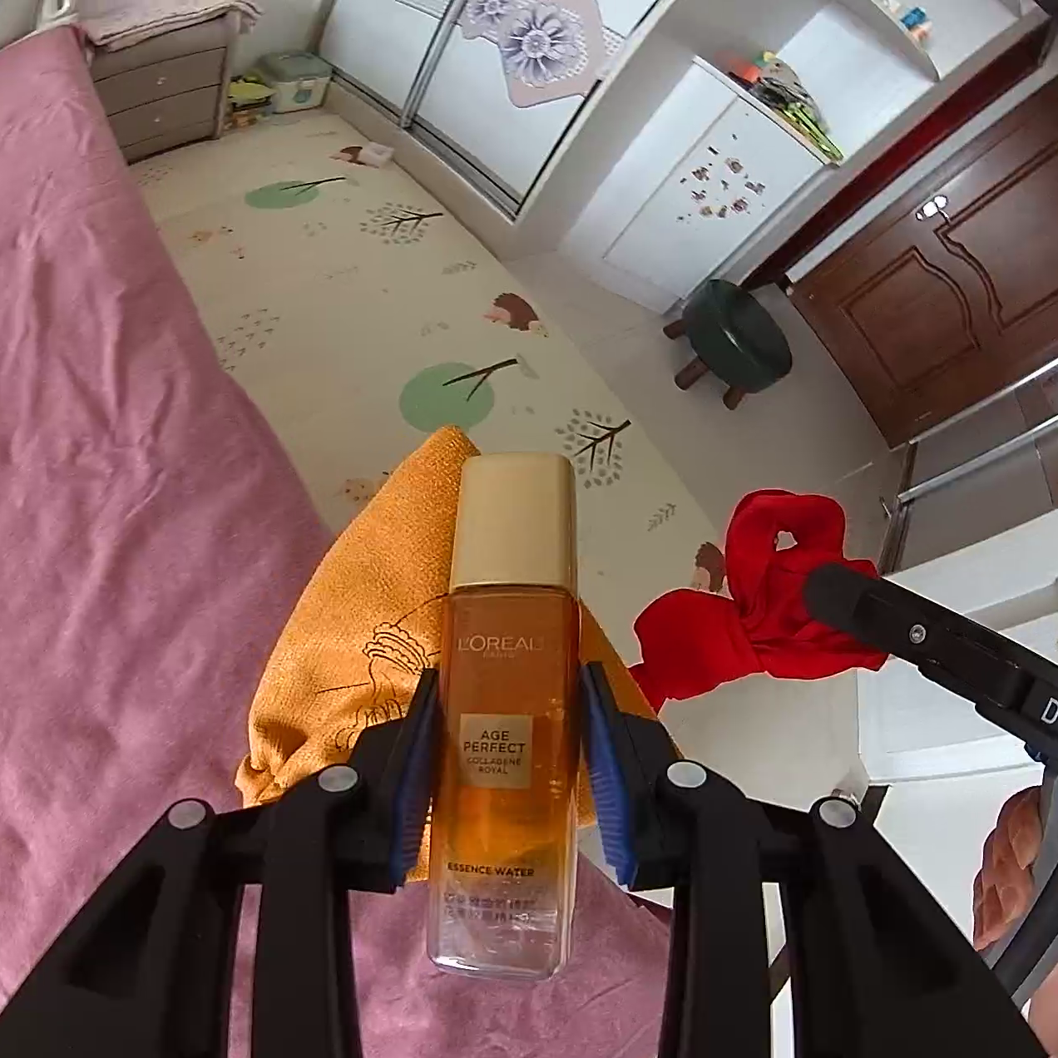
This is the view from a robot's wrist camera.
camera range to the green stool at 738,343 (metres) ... 1.122
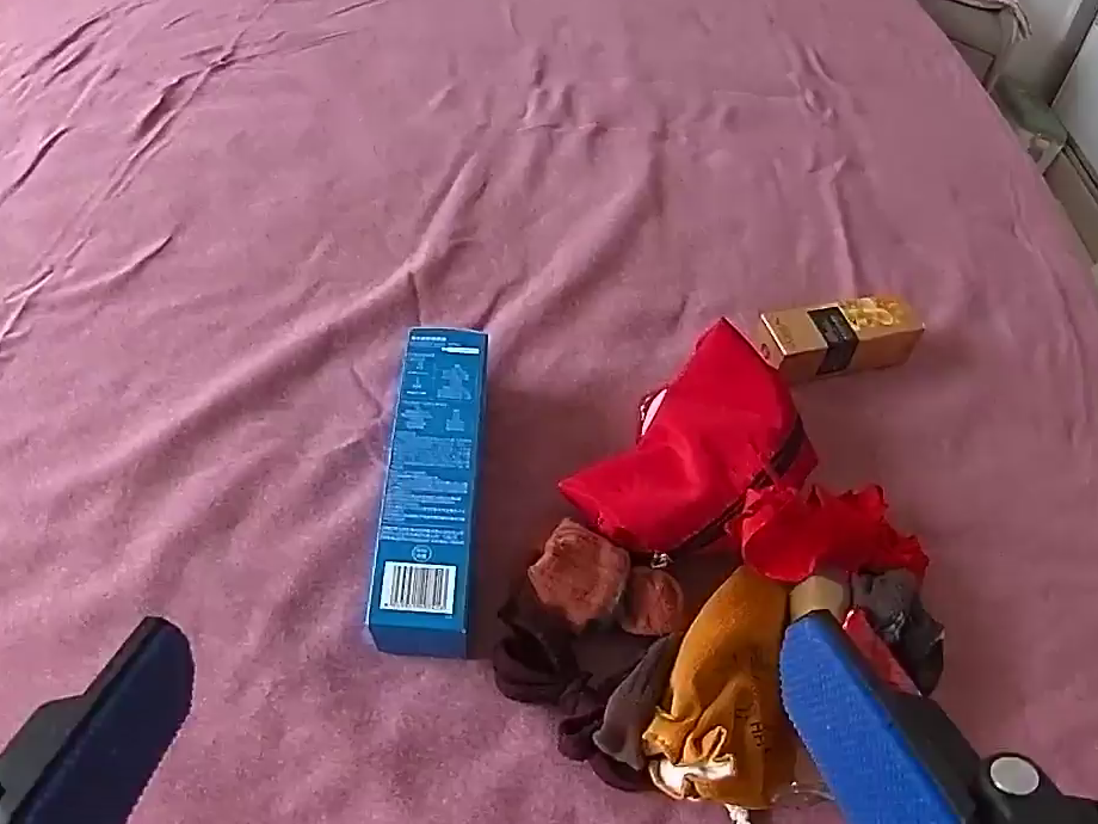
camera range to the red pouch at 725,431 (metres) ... 0.372
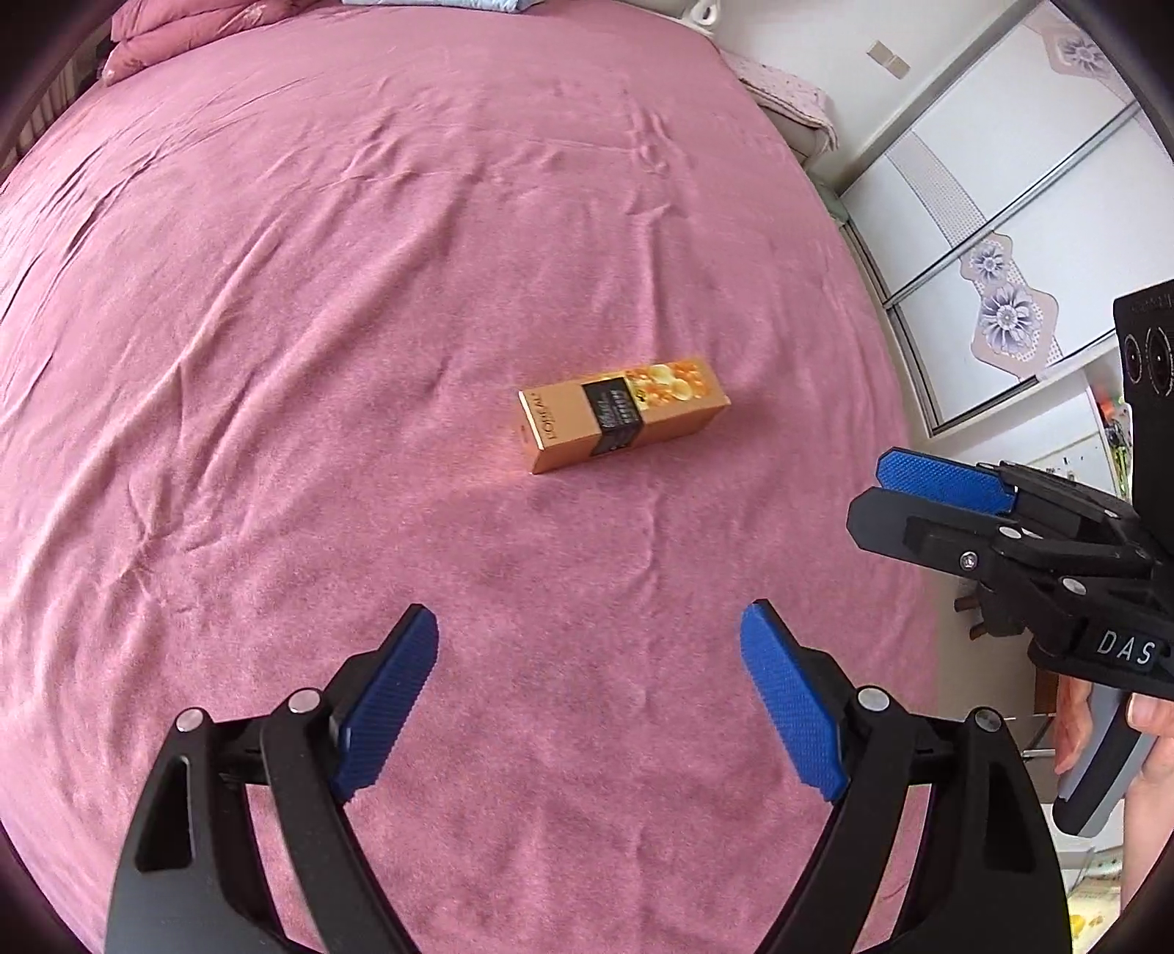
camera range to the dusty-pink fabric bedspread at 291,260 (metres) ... 0.243
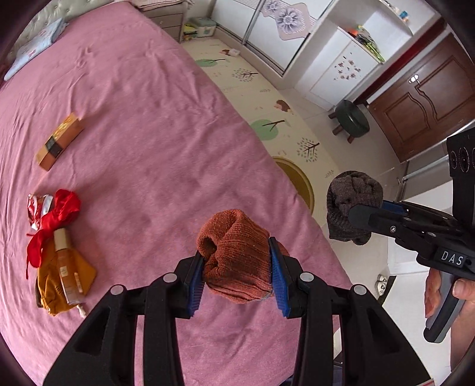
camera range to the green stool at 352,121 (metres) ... 1.120
